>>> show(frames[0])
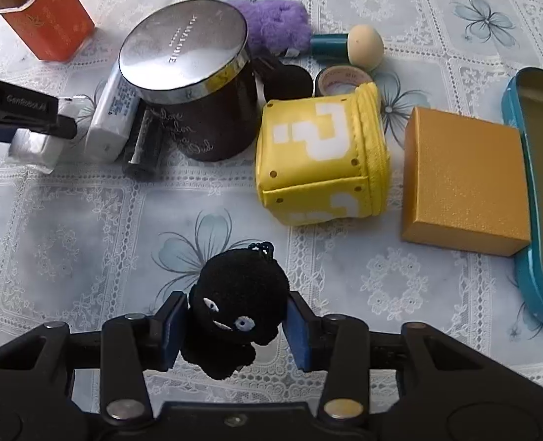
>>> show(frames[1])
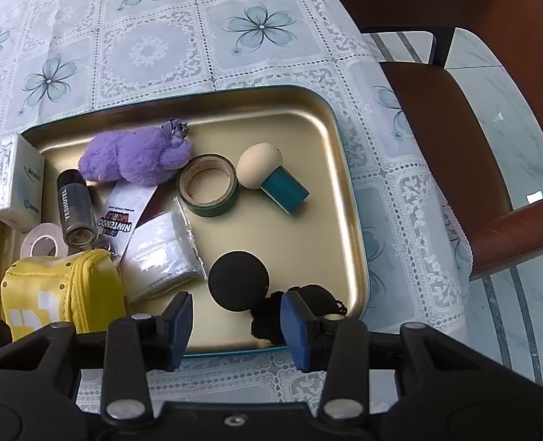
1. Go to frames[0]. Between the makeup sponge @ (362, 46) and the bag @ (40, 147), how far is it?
27.1cm.
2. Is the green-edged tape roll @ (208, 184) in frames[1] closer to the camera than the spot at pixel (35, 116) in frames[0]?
No.
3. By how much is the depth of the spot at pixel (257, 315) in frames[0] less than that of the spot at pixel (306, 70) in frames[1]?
22.2cm.
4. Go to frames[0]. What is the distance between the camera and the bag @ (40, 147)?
24.6cm.
